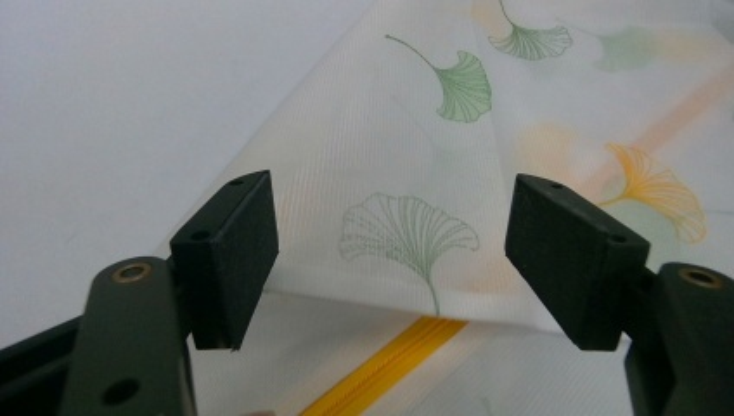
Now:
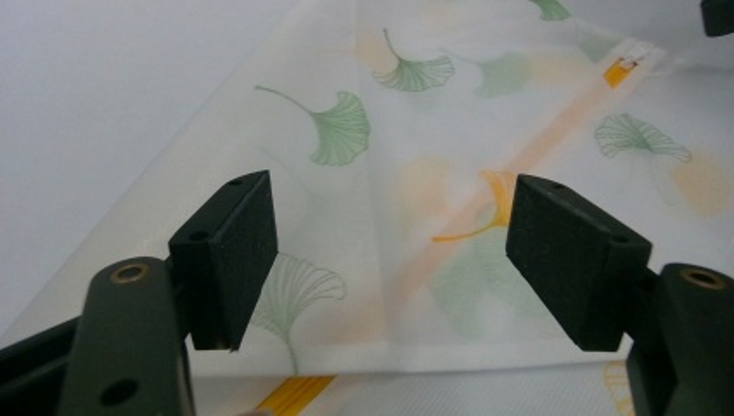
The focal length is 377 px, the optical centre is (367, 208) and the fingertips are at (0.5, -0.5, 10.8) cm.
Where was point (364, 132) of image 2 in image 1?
[486, 93]
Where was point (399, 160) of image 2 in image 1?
[523, 123]
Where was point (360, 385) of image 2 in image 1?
[495, 335]
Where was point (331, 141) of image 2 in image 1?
[455, 98]
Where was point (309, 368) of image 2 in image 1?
[448, 310]
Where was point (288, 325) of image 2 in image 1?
[427, 266]
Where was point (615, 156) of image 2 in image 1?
out of view
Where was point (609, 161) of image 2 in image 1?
out of view
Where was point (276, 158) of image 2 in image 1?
[405, 108]
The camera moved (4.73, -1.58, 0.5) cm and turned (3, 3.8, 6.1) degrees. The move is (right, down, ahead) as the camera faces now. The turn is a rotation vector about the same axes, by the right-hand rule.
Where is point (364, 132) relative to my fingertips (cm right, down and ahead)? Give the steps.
In image 1: (486, 93)
Lens distortion: small
Corrected for the turn = (486, 93) rotated by (-3, -3.8, -6.1) degrees = (446, 106)
Parallax in x = 446 - 364 = 82 px
Pixels from centre = 446 - 367 = 79 px
Depth = (focal length · move right - pixels from centre · move ahead) / parallax = (377 · 4.73 - 79 · 0.5) / 82 = (1783.21 - 39.5) / 82 = 1743.71 / 82 = 21.3 cm
Right of the camera = (x - centre x) · depth / focal length = (364 - 367) · 21.3 / 377 = -0.2 cm
Down from the camera = (y - centre y) · depth / focal length = (132 - 208) · 21.3 / 377 = -4.3 cm
Offset = (right, down, depth) - fingertips = (-0.2, -4.3, 21.3) - (0.5, -0.5, 10.8) = (-0.7, -3.8, 10.5) cm
Between the fingers? no
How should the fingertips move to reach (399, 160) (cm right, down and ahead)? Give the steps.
In image 1: (523, 123)
Lens distortion: small
Corrected for the turn = (523, 123) rotated by (-3, -3.8, -6.1) degrees = (485, 131)
Parallax in x = 485 - 399 = 86 px
Pixels from centre = 485 - 367 = 118 px
Depth = (focal length · move right - pixels from centre · move ahead) / parallax = (377 · 4.73 - 118 · 0.5) / 86 = (1783.21 - 59) / 86 = 1724.21 / 86 = 20.0 cm
Right of the camera = (x - centre x) · depth / focal length = (399 - 367) · 20.0 / 377 = 1.7 cm
Down from the camera = (y - centre y) · depth / focal length = (160 - 208) · 20.0 / 377 = -2.5 cm
Offset = (right, down, depth) - fingertips = (1.7, -2.5, 20.0) - (0.5, -0.5, 10.8) = (1.2, -2.0, 9.2) cm
Between the fingers? no
